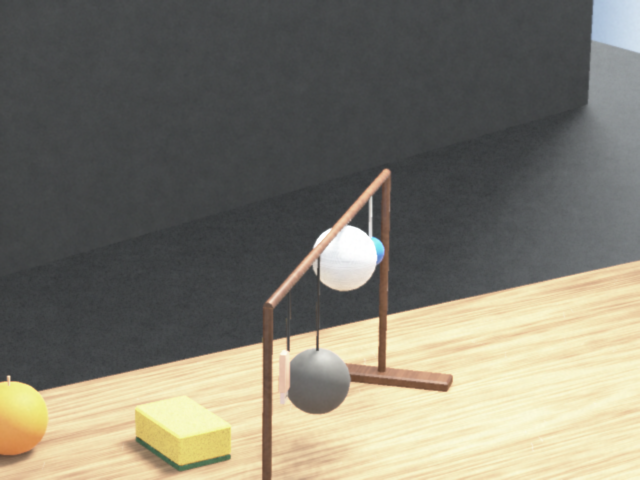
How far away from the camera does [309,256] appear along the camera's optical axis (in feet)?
6.707

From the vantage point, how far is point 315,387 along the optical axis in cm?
209.0

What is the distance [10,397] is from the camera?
7.139 feet

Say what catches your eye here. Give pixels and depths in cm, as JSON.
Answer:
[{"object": "sponge", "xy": [182, 433], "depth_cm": 216.6}, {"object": "plug", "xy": [284, 375], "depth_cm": 199.1}]

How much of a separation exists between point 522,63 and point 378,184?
4608mm

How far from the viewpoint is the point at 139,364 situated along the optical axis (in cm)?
475.4

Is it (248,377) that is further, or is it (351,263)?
(248,377)

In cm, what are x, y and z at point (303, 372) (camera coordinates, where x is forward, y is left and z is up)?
(209.5, 1.6, -13.1)

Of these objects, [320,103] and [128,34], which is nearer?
[128,34]

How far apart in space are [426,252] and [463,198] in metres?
0.530

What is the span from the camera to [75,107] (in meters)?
5.404

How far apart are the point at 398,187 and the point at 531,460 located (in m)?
3.972

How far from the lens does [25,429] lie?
2.173 metres

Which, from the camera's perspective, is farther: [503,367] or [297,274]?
[503,367]

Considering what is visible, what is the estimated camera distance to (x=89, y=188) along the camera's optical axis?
5.501m

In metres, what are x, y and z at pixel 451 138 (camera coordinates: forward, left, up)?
(6.637, -0.411, 0.317)

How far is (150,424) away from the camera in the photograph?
2.208 metres

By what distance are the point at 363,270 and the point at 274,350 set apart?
0.373 meters
